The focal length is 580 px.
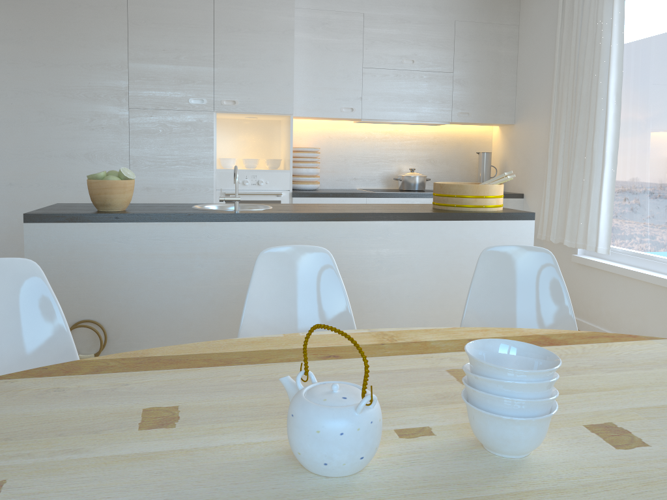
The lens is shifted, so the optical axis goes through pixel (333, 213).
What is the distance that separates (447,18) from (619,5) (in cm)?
145

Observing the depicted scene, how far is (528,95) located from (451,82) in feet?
2.16

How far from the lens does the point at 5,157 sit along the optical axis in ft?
13.2

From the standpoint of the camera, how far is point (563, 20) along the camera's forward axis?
4.32m

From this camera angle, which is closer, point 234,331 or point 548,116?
point 234,331

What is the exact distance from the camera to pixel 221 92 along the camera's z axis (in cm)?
430

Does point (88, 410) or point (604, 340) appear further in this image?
point (604, 340)

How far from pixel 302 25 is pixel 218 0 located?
0.70 meters

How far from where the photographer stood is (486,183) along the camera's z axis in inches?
118

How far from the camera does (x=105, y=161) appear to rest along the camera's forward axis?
13.6 ft

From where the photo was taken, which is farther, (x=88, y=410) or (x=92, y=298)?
(x=92, y=298)

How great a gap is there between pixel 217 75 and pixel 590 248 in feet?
9.60

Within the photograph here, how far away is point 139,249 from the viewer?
2537mm

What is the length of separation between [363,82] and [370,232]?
2.29 m

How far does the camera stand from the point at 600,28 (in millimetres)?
3883

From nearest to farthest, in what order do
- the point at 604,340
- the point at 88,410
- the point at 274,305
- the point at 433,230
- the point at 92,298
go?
the point at 88,410 < the point at 604,340 < the point at 274,305 < the point at 92,298 < the point at 433,230

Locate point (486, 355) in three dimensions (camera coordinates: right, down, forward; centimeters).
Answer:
(26, 25, 100)

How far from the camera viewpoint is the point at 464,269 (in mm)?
2899

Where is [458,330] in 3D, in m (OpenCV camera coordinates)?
(0.35, 0.33, 1.61)

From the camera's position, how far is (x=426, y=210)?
2.96 m

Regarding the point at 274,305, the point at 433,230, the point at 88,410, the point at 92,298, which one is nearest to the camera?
the point at 88,410

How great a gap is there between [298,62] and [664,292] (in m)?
3.05

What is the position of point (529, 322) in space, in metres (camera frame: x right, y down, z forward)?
(0.70, 0.39, 2.06)
